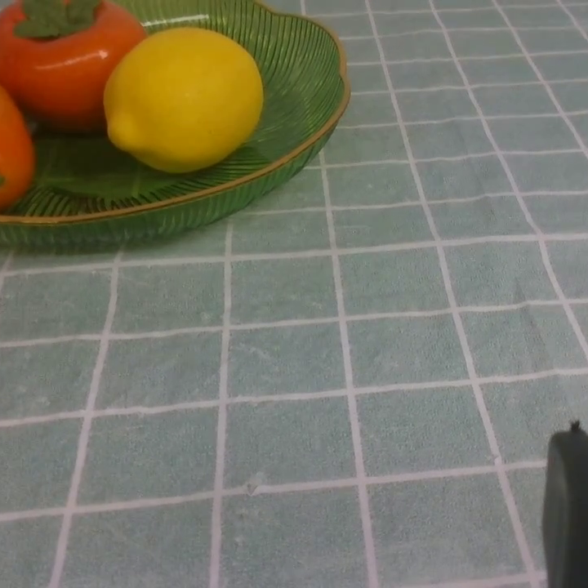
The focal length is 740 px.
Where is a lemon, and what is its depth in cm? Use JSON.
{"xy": [183, 88], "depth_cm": 35.7}
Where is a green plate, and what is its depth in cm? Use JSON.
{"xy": [85, 219], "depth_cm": 30.4}
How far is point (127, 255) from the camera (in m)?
0.34
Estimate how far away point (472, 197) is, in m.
0.38
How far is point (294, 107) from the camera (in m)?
0.43
